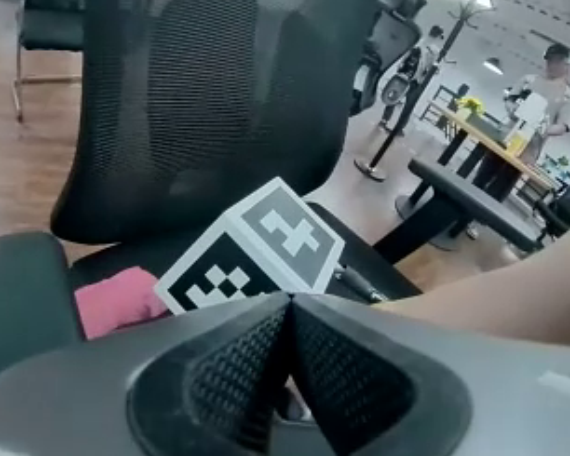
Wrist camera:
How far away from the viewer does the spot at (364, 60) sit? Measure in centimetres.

Depth: 134.3 centimetres.

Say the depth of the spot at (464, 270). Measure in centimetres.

163.2 centimetres, roughly.

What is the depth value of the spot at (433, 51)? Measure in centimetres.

Looks like 149.2 centimetres.

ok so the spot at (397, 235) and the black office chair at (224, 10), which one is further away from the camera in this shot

The spot at (397, 235) is deeper.

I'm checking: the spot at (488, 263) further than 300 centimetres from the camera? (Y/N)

N

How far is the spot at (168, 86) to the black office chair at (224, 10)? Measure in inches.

That's roughly 4.2 inches.

